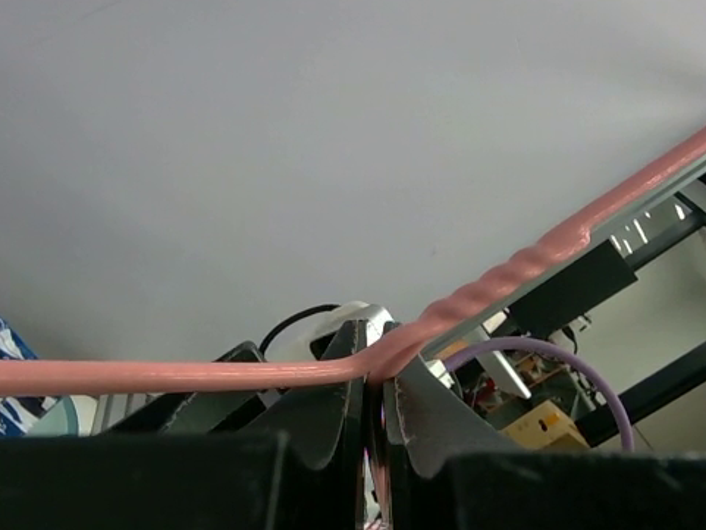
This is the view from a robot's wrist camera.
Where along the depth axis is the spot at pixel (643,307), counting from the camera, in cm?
413.9

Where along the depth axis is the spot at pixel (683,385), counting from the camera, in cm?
380.6

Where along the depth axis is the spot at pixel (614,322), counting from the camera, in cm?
418.9

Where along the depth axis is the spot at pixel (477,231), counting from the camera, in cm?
78.6

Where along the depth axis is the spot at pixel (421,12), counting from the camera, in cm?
59.9

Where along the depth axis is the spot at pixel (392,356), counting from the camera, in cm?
11.1

